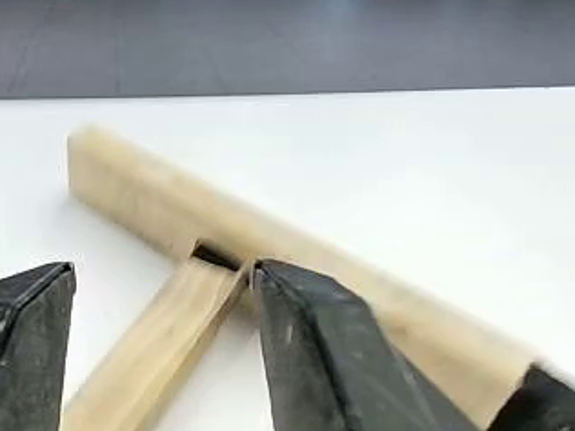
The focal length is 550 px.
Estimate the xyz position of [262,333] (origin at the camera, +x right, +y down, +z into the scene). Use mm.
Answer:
(-4, 17, 80)

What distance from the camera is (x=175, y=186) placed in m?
0.258

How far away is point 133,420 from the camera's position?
0.172m

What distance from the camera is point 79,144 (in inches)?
10.90

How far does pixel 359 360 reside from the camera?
0.066 m

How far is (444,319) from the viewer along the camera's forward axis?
199 mm

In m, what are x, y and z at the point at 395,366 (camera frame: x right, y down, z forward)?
(0.012, 0.017, 0.067)

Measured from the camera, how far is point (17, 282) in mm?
78

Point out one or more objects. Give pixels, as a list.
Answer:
- crossbar [135, 382]

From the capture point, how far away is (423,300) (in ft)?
0.665

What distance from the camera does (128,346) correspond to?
19.3 centimetres
